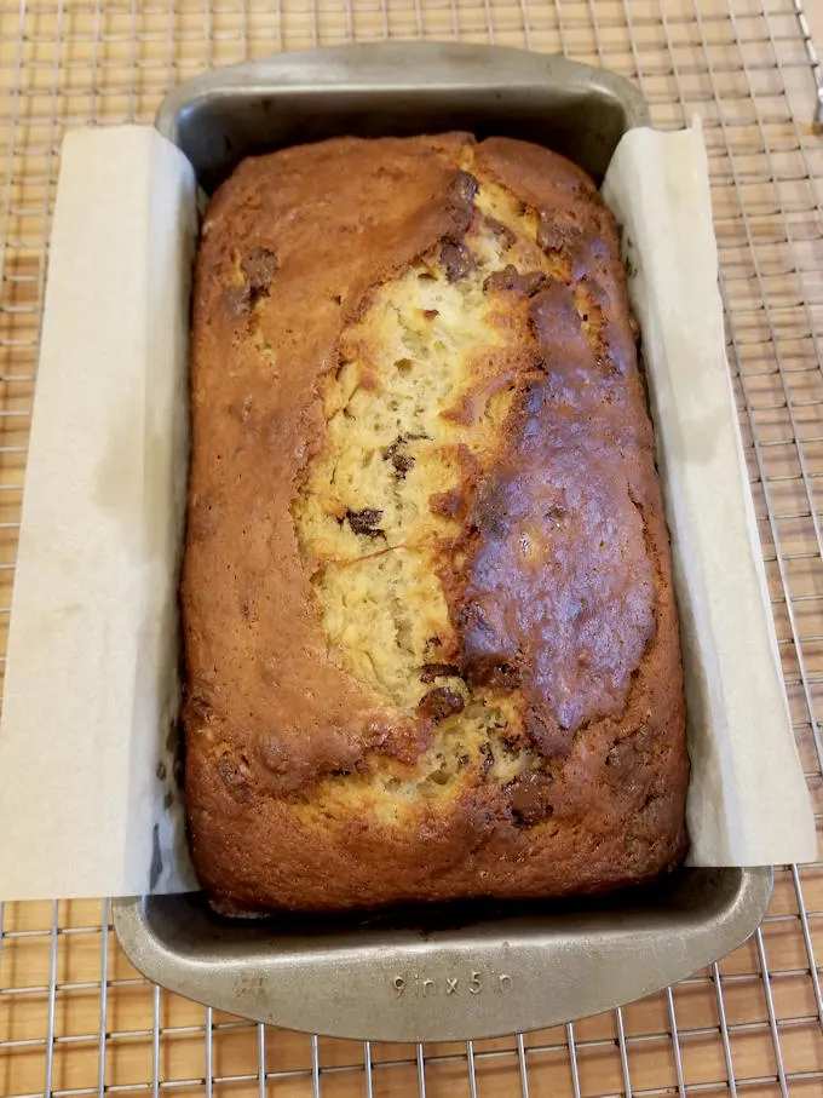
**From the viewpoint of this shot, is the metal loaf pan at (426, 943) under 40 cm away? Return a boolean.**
true

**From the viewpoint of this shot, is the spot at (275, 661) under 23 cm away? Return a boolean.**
false

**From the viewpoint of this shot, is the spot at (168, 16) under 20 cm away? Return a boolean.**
false

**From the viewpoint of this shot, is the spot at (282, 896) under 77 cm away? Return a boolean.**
true

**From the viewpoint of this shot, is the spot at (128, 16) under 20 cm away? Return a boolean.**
false

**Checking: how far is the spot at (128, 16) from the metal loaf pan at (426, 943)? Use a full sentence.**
The metal loaf pan at (426, 943) lies at a distance from the spot at (128, 16) of about 32 cm.

